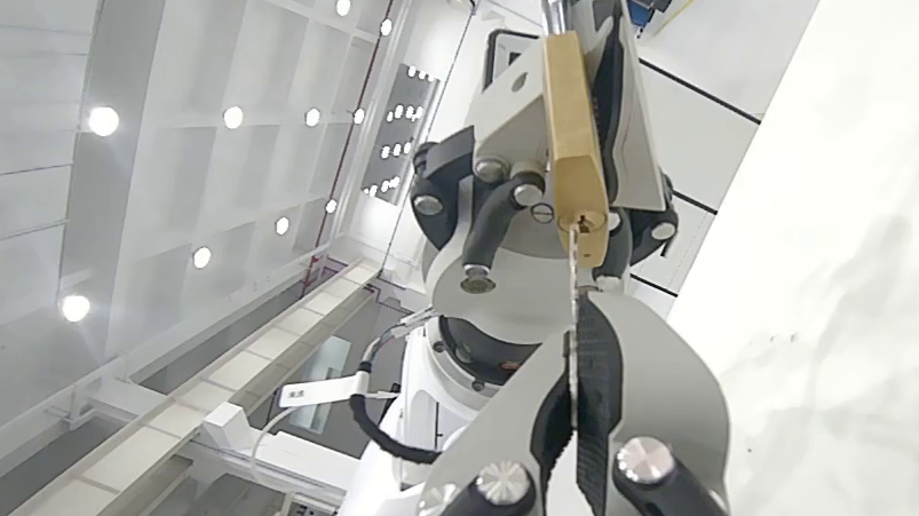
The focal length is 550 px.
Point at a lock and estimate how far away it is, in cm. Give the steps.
Position in the image: (576, 132)
Edges: (552, 31), (591, 268)
Size in the image = sqrt((591 - 552)**2 + (268 - 31)**2) = 240 px
Physical size ~ 5.3 cm
Distance from the camera = focal length * physical size / size in the image = 550 * 5.3 / 240 = 12.1 cm
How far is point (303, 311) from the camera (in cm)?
582.9
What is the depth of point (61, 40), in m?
3.194
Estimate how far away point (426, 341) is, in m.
0.254
